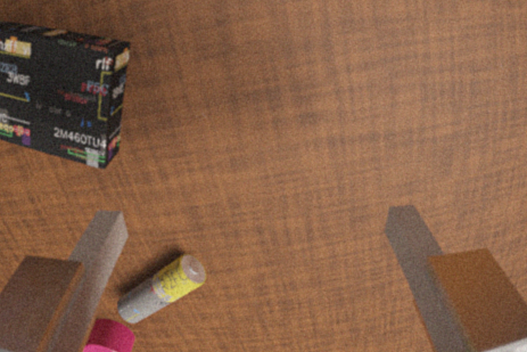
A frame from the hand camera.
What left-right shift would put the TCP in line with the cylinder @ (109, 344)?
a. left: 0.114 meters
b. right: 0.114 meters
a
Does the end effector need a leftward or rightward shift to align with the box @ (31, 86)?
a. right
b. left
b
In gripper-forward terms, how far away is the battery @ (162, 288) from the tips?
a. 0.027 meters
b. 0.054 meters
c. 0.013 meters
b
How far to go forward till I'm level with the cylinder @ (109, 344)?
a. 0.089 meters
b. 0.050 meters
b
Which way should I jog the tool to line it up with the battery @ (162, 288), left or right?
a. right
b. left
b
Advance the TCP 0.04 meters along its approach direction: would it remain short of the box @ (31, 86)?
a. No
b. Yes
b
